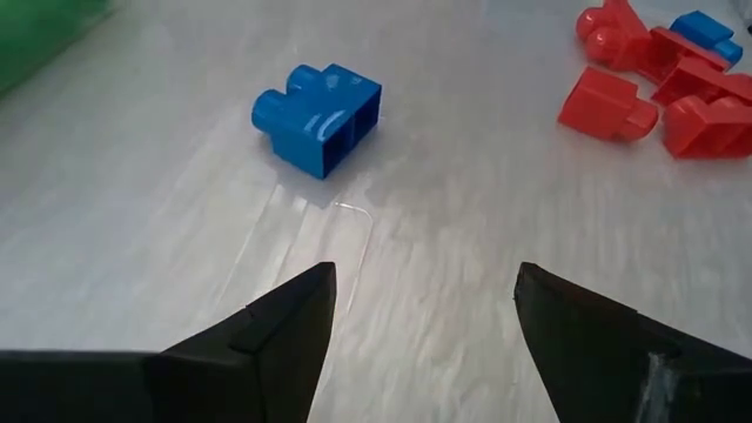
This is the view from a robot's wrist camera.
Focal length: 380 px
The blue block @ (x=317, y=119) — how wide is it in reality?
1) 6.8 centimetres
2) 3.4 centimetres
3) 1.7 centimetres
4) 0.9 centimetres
1
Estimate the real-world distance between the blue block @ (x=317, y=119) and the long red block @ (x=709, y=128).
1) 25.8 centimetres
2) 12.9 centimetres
1
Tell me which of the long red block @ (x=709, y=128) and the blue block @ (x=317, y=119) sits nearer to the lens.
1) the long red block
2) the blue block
2
